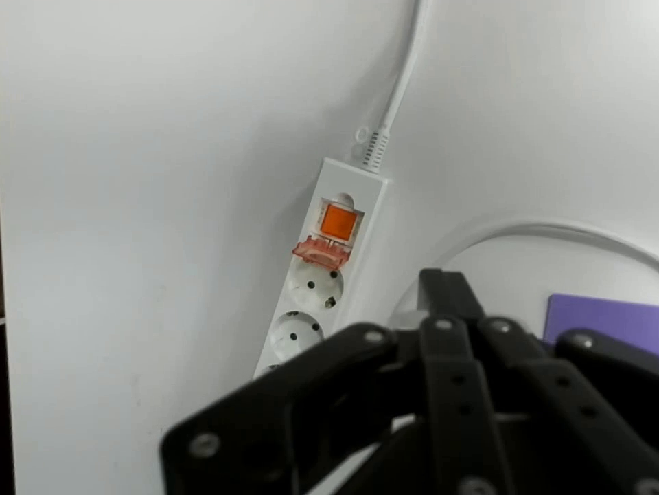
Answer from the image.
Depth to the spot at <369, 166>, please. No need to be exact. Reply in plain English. The spot at <369, 166> is at a depth of 36 centimeters.
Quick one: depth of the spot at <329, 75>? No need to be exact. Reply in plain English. Along the camera's viewing axis, the spot at <329, 75> is 38 centimeters out.
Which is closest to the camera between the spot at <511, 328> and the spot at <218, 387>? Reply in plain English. Comparing how far the spot at <511, 328> and the spot at <218, 387> are from the camera, the nearer is the spot at <511, 328>.
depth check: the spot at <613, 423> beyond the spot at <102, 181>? No
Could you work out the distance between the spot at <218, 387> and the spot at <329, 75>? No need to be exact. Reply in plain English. Between the spot at <218, 387> and the spot at <329, 75>, the distance is 27 centimeters.
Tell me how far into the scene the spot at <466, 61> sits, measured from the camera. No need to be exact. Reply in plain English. Measured from the camera, the spot at <466, 61> is 35 centimeters away.
